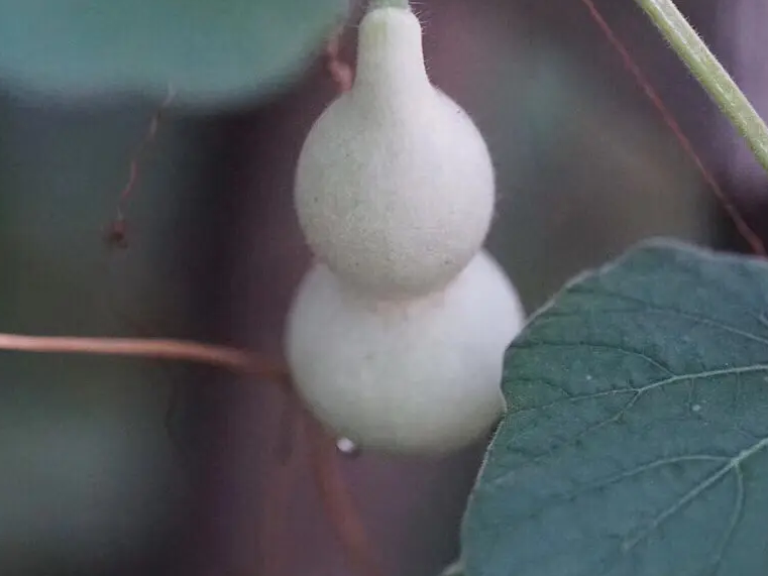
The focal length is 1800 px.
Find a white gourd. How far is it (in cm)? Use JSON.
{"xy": [394, 173], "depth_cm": 43.4}
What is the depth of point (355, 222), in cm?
43.8
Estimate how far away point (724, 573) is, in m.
0.396
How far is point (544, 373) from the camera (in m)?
0.425
